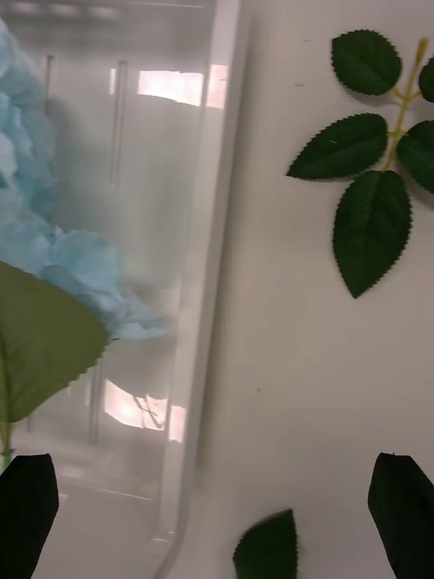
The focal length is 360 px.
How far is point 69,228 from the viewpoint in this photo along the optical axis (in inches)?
9.08

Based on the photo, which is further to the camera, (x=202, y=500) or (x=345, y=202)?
(x=202, y=500)

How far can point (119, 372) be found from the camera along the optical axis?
24.4 centimetres

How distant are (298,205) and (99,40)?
0.16 meters

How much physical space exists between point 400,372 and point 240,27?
0.22 meters

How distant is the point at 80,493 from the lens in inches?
10.15

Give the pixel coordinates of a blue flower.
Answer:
(53, 244)

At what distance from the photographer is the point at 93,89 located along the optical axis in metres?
0.22

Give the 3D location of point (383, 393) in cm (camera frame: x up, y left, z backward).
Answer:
(-6.7, -10.9, -22.9)

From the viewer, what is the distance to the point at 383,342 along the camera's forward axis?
225mm

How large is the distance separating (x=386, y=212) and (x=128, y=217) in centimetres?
15.8

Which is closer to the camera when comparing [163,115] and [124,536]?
[163,115]

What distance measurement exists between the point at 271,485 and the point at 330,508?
43 millimetres

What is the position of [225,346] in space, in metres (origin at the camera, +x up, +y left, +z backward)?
(-0.038, -0.007, -0.237)

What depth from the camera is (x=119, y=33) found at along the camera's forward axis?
213 millimetres

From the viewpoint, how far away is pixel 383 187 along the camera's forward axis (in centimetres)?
20.9

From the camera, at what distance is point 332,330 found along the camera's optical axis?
0.748ft
